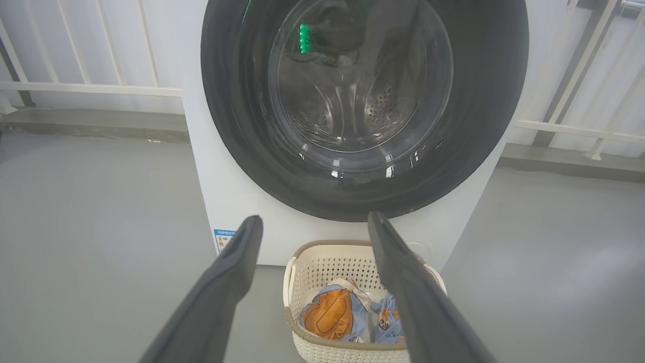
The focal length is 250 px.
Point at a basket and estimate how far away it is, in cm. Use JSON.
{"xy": [328, 260], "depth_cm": 59.6}
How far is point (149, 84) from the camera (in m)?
1.28
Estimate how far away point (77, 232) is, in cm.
71.8
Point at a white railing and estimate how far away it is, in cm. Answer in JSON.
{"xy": [151, 92], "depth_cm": 128.3}
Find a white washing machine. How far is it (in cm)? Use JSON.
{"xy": [352, 94], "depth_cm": 45.2}
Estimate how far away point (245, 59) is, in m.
0.38
